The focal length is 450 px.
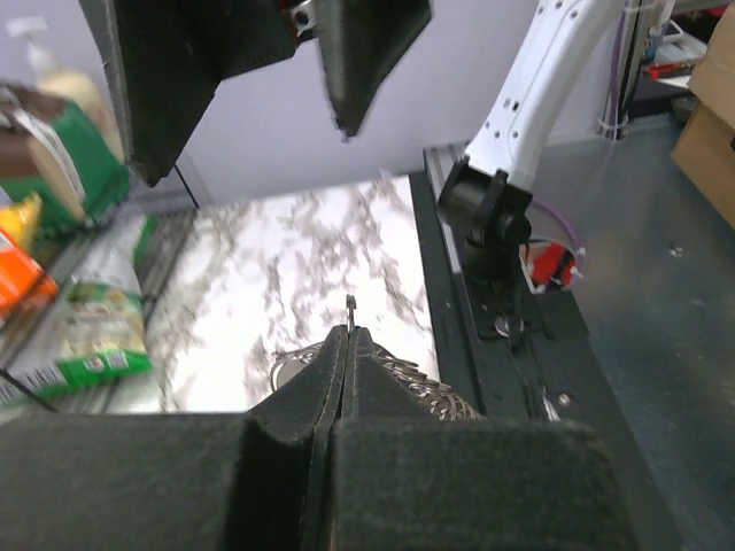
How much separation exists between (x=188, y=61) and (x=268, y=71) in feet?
1.770

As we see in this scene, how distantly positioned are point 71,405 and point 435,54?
663 mm

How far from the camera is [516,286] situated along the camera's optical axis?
1.702ft

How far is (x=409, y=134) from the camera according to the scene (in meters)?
0.746

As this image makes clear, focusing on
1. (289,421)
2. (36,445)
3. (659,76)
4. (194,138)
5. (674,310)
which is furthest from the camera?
(659,76)

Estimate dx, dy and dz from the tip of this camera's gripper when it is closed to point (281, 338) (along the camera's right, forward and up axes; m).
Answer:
(-0.101, 0.396, -0.050)

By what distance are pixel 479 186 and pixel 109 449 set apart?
0.441 m

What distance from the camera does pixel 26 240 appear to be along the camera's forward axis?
1.554 feet

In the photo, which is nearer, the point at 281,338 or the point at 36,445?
the point at 36,445

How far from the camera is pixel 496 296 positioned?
0.519m

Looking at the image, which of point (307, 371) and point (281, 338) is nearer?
point (307, 371)

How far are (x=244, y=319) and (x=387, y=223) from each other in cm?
24.7

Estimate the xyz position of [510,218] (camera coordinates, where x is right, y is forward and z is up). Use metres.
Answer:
(0.136, 0.436, 0.060)

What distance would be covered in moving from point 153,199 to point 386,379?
78.5 cm

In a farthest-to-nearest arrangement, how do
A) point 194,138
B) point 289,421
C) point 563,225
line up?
point 194,138, point 563,225, point 289,421

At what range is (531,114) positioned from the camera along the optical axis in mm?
411

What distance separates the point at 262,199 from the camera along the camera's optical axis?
0.766 m

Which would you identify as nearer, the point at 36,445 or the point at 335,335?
the point at 36,445

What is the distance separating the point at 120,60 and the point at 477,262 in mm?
431

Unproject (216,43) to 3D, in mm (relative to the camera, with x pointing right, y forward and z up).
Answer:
(-65, 188, 101)

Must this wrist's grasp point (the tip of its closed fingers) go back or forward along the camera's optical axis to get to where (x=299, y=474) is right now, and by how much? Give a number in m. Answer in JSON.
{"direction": "back", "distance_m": 0.101}

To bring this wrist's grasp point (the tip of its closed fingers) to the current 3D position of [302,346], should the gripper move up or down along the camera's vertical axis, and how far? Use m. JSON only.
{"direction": "down", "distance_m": 0.058}

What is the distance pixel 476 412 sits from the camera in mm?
423

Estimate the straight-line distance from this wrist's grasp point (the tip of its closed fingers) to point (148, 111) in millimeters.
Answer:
102

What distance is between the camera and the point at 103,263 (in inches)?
21.60

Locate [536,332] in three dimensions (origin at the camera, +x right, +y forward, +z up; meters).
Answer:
(0.179, 0.484, -0.055)

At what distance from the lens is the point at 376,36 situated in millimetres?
148
